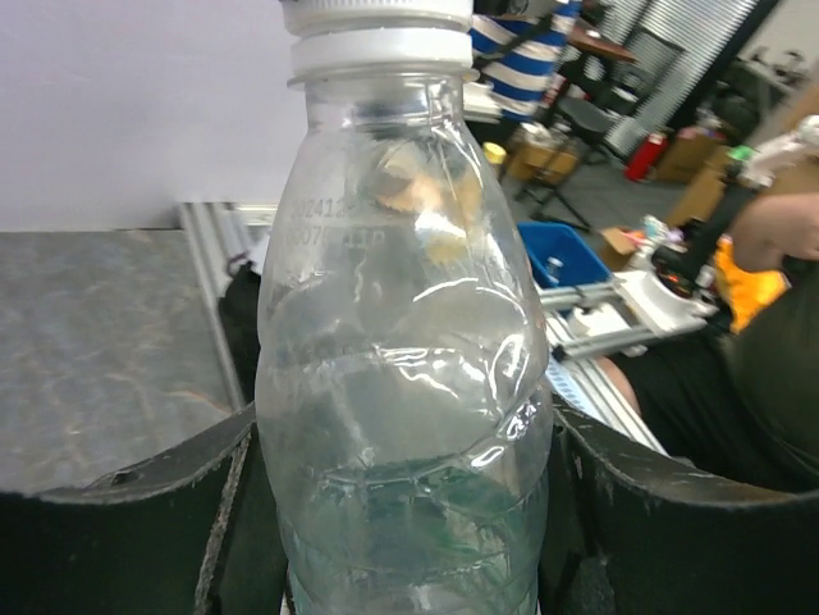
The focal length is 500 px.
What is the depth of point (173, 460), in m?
0.078
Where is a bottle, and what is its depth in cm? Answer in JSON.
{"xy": [405, 400], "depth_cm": 7.6}
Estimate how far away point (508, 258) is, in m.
0.087
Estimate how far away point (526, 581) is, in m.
0.097
